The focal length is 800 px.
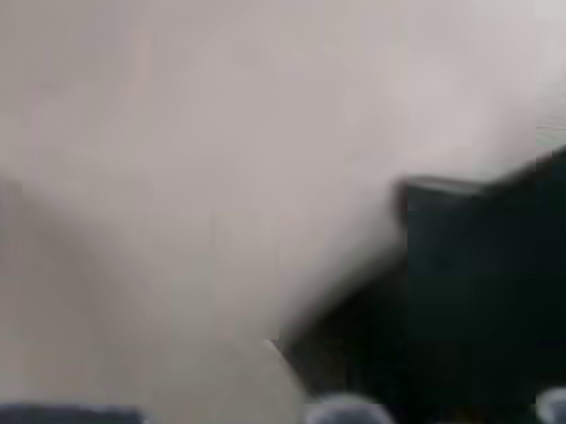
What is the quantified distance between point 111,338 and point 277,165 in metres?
0.033

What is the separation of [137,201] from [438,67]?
4.8 centimetres

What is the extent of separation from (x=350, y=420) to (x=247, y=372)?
4.9 centimetres

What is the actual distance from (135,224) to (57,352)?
0.020 metres

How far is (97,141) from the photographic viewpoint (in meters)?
0.109

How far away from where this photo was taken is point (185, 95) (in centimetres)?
11.2

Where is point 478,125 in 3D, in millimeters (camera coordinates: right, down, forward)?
(27, -13, 120)

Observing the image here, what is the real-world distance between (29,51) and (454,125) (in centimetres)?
6.1

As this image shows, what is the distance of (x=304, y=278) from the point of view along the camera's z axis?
111 millimetres

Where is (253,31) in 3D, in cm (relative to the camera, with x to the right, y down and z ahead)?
(-0.4, -2.6, 11.6)

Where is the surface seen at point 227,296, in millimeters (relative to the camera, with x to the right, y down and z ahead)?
(-8, 11, 109)

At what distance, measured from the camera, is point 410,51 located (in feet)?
0.394

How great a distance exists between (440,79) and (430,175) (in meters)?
0.015

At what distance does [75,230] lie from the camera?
4.19 inches

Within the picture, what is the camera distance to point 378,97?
0.386 feet

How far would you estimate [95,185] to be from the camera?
10.8 centimetres

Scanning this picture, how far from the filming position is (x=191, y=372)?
106 millimetres

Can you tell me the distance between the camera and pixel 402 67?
11.9 cm
